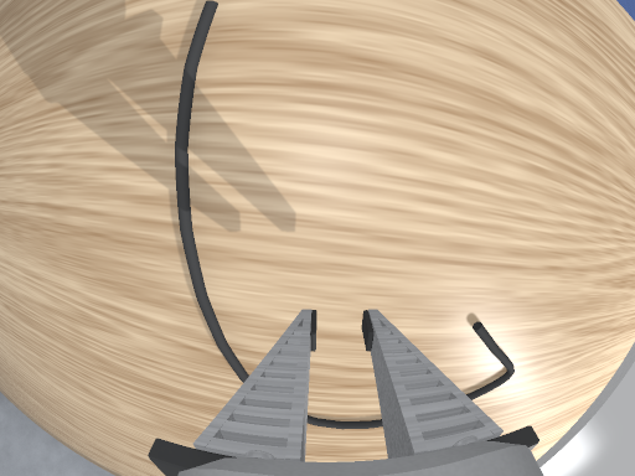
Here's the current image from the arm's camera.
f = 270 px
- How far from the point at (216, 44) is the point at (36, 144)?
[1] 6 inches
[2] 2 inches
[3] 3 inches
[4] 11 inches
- 1
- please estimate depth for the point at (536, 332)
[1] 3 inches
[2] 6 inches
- 2
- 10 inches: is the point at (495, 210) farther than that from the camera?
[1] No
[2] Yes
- 1
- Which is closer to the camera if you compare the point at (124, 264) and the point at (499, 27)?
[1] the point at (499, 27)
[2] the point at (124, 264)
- 1
